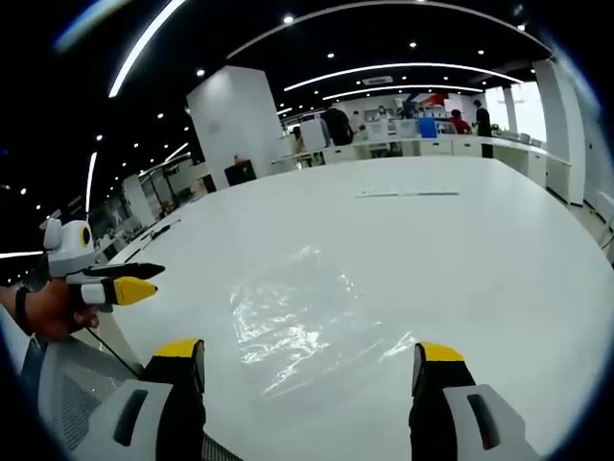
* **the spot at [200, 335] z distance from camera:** 9.5 in
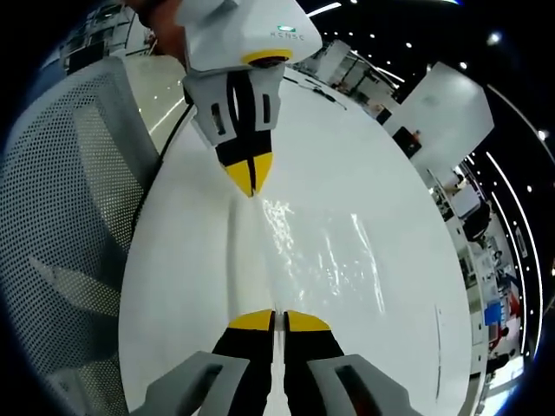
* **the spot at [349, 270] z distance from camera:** 9.2 in
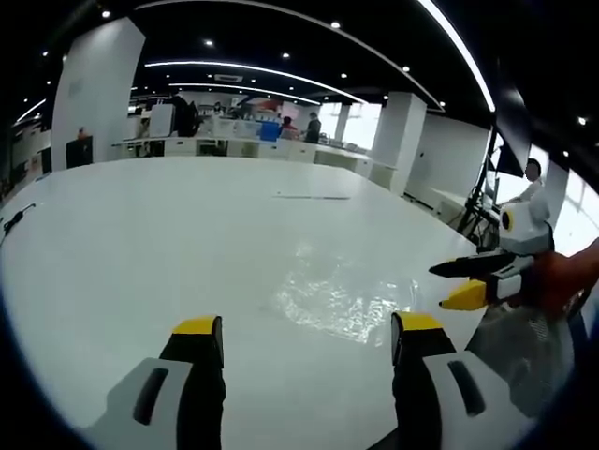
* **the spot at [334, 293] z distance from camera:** 10.8 in
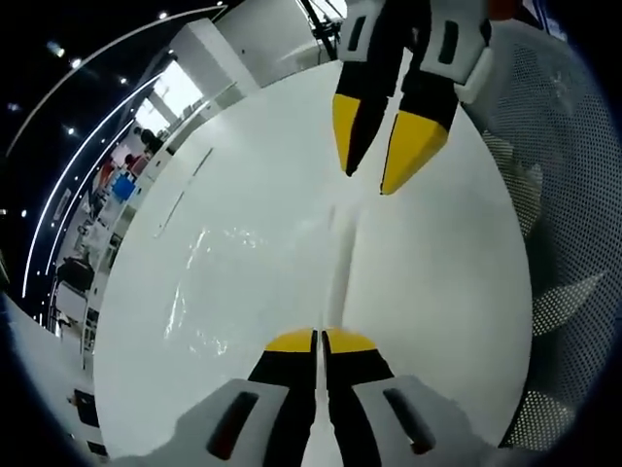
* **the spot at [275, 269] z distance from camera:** 7.4 in
